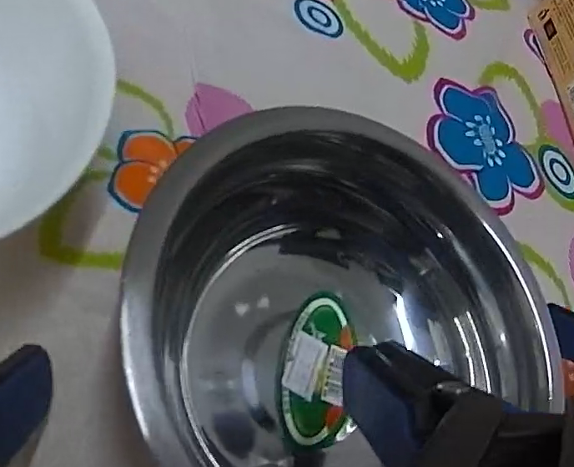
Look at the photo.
range to the spot at (x=471, y=93): 0.331 m
range to the spot at (x=49, y=190): 0.131 m
lens-to-spot at (x=239, y=98) distance: 0.242 m
camera range to the spot at (x=60, y=286): 0.173 m
